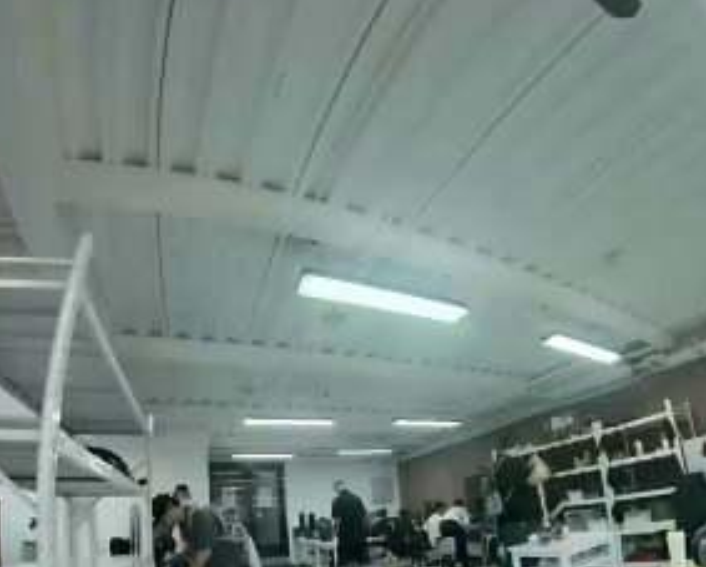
Tell me the distance from the camera to the surface at x=250, y=256.
Answer:
Approx. 2.67 m.
How far is the surface at x=188, y=450 from where the picture was taken?
Answer:
Approx. 5.27 m.
Straight-line distance, the surface at x=188, y=450 to the surface at x=580, y=340?
Answer:
Approx. 5.56 m.
Tell me how far into the scene the surface at x=367, y=363 sits, measured from the camera.
Answer:
Approx. 4.14 m.
